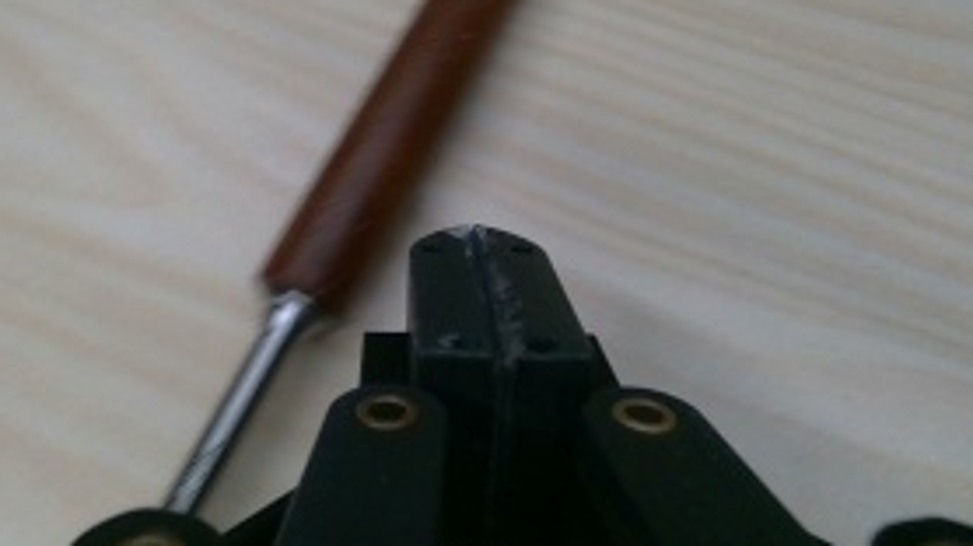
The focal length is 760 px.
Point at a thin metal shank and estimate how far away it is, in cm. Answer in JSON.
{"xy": [288, 316], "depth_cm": 13.7}
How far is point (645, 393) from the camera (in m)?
0.072
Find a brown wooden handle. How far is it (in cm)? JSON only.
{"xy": [372, 169], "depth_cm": 14.5}
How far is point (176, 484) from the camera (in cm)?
12.9
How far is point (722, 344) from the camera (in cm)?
13.6
